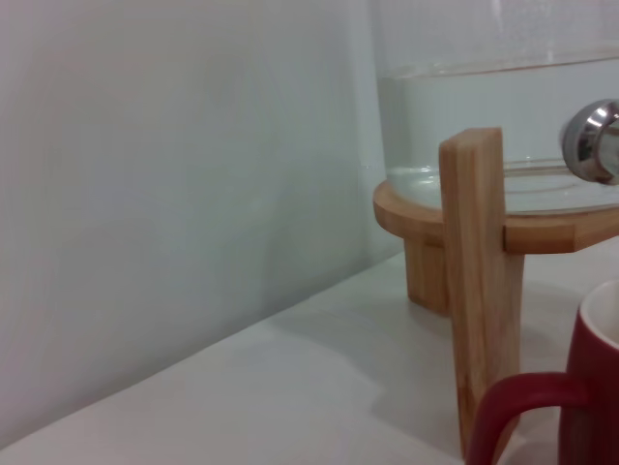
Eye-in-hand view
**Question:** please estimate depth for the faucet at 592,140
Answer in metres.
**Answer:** Approximately 0.230 m.

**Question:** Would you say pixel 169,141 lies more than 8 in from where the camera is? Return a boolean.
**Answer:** true

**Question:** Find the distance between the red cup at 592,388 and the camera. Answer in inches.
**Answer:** The red cup at 592,388 sits about 7.4 in away.

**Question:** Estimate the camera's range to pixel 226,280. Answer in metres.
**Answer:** Maybe 0.423 m.

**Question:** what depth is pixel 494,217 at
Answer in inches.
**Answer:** 9.4 in or so.

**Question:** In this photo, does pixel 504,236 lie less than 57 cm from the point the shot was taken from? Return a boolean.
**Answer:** true

